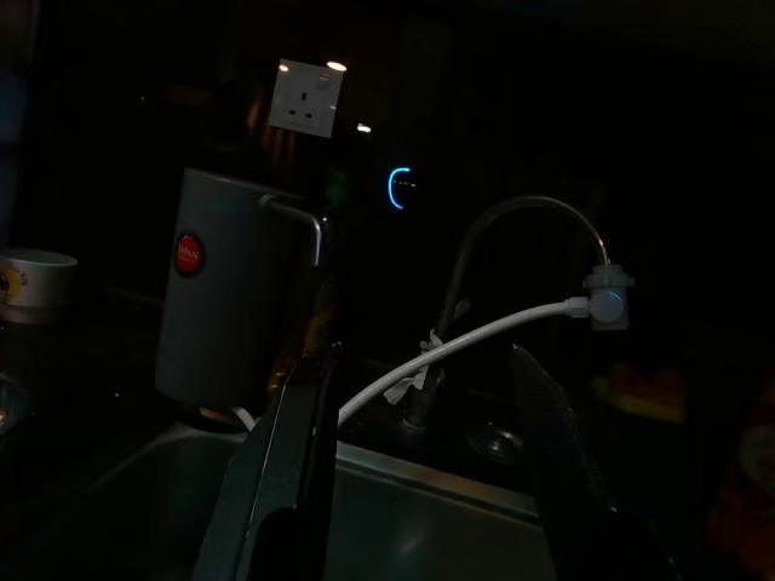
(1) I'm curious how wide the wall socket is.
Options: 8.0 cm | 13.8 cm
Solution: 8.0 cm
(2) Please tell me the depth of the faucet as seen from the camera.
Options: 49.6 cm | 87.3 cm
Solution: 49.6 cm
